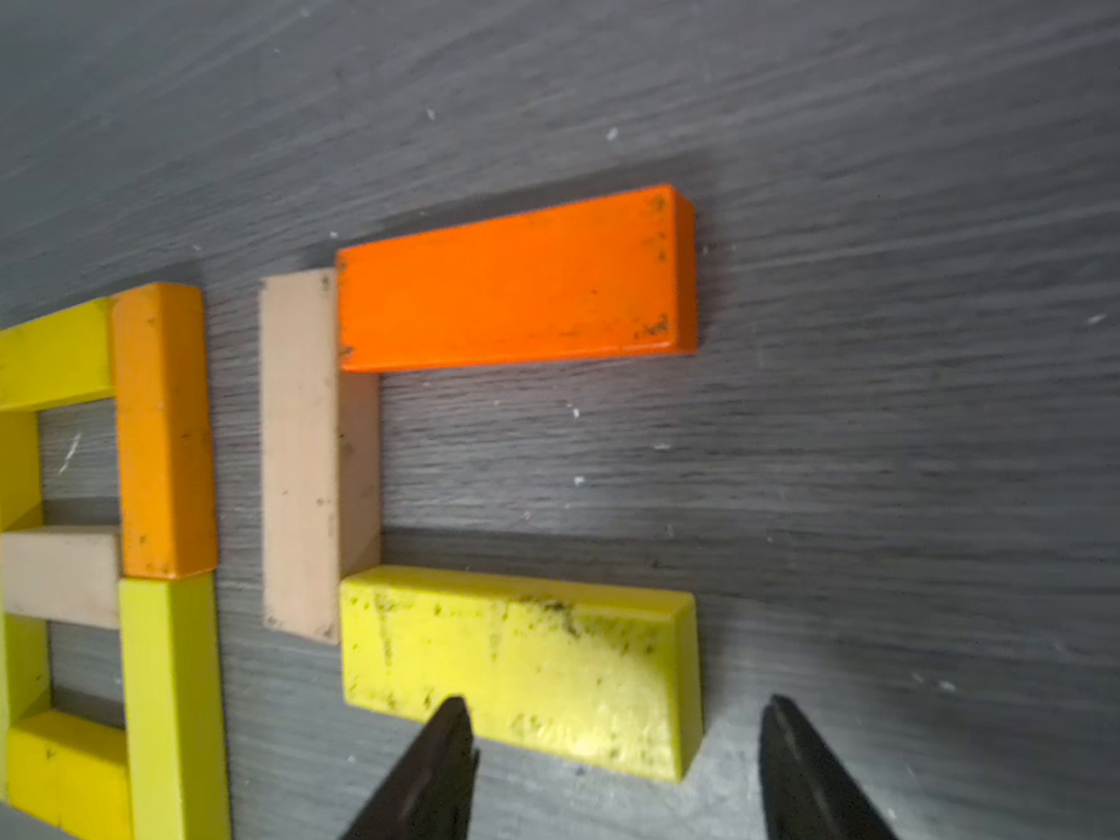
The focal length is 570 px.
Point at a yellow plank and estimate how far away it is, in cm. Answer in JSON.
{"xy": [171, 628], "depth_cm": 18.1}
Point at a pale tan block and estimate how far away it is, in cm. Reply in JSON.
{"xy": [318, 404], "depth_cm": 14.8}
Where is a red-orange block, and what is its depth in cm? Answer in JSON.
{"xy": [563, 283], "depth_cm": 11.5}
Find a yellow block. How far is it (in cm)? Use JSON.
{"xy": [568, 663], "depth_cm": 11.7}
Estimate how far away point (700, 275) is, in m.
0.12
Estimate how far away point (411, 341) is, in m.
0.13
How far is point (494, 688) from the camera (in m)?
0.12
